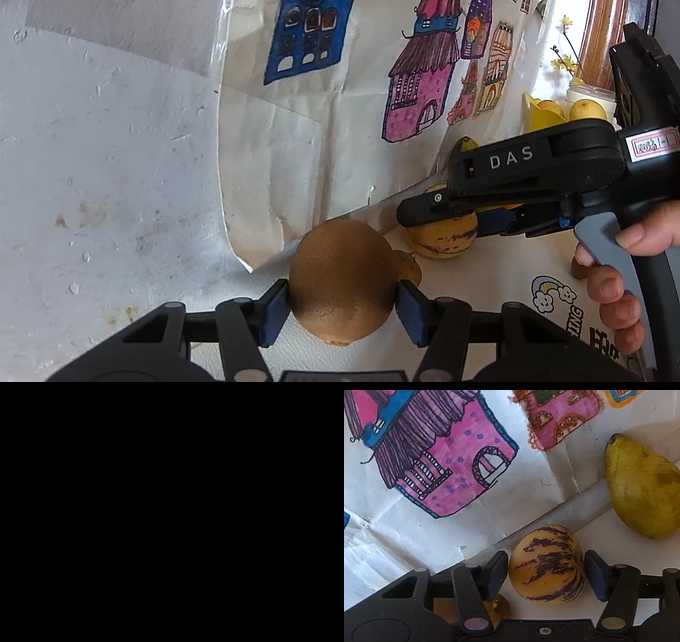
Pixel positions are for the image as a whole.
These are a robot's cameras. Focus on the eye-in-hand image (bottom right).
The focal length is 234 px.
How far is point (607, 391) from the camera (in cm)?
12.5
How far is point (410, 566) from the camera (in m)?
0.150
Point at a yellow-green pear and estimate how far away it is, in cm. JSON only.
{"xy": [647, 488], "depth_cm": 12.7}
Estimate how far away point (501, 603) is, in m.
0.159
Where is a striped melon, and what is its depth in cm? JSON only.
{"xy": [547, 564], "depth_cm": 11.4}
